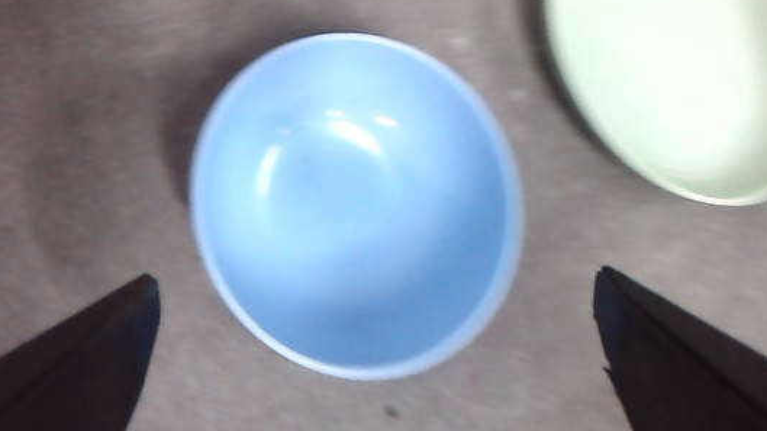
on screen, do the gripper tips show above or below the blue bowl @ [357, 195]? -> Below
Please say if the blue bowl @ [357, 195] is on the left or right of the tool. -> Left
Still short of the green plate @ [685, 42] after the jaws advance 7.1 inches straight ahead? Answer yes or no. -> Yes
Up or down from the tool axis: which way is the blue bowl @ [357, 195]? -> Down
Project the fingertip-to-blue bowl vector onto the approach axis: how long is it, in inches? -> About 6.9 inches
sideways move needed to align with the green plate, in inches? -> Right by 7.6 inches
